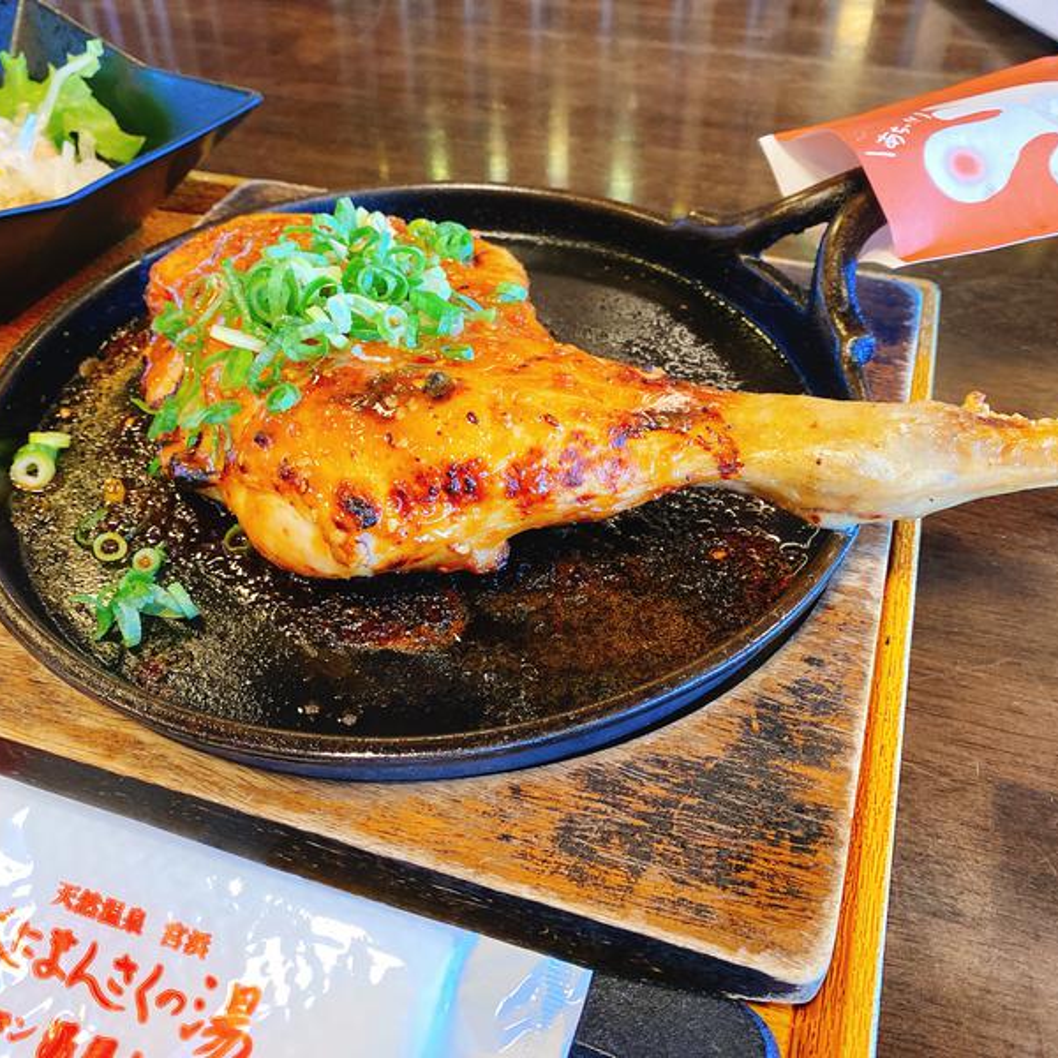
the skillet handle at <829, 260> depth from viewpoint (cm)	28.8
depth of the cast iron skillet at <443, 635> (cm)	25.5
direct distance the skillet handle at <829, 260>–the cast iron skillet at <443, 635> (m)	0.134
